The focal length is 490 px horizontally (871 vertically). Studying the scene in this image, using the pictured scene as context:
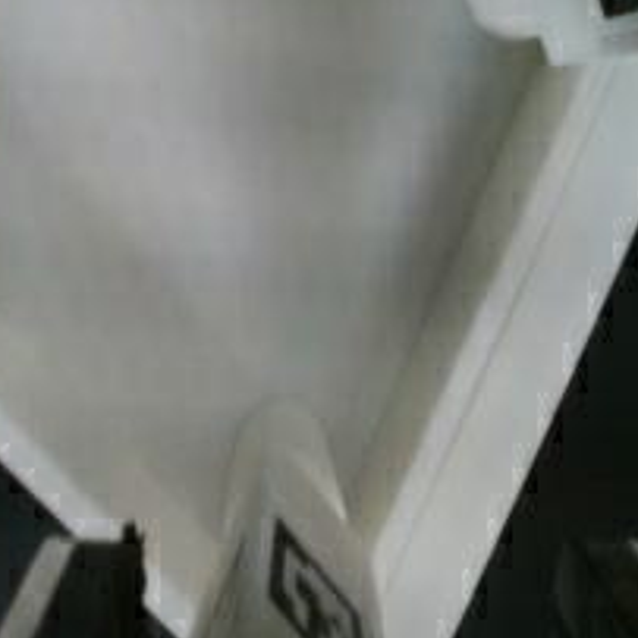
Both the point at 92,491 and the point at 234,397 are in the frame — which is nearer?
the point at 92,491

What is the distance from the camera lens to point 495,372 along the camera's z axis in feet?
0.427

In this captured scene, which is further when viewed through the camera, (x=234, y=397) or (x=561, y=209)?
(x=234, y=397)

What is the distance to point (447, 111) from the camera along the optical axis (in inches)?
5.79

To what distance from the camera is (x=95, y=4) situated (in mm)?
131

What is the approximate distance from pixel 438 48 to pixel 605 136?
0.046m

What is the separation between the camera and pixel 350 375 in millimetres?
154

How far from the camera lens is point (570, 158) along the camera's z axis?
0.414 feet

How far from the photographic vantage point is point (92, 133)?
13.5 cm

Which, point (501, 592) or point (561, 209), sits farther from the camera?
point (501, 592)

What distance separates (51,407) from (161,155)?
48 mm

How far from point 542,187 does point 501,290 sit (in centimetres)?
1.8

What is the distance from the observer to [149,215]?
0.140 m

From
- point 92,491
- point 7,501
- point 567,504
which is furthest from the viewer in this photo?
point 567,504

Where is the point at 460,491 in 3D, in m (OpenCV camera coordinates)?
(0.038, 0.026, 0.133)

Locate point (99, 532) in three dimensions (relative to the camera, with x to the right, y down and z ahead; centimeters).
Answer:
(-5.4, 3.0, 12.3)

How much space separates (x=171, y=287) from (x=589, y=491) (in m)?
0.143

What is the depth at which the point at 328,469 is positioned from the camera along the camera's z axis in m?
0.144

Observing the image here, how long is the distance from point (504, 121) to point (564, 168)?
0.027m

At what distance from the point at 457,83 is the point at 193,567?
0.109 meters

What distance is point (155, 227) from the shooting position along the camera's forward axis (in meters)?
0.140

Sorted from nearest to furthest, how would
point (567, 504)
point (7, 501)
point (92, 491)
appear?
point (92, 491)
point (7, 501)
point (567, 504)

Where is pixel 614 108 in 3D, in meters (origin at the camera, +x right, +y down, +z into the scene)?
(0.074, -0.030, 0.125)
